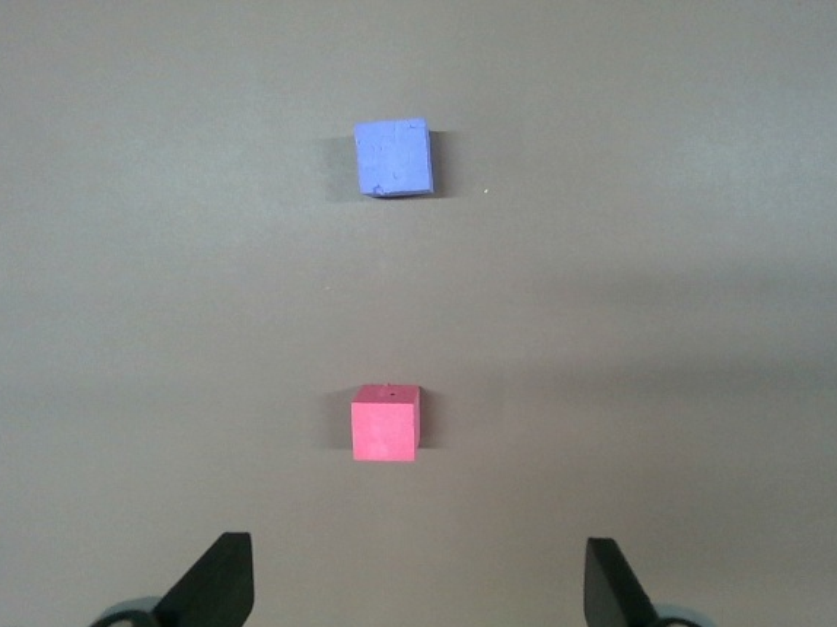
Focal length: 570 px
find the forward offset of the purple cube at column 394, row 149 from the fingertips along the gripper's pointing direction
33.6 centimeters

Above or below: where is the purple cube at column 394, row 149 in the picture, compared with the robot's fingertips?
above

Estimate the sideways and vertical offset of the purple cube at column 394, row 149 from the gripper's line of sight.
4.2 centimeters to the left, 21.0 centimeters up

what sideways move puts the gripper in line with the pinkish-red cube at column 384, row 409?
5.7 centimeters to the left

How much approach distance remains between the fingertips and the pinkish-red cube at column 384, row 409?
37.1 centimeters

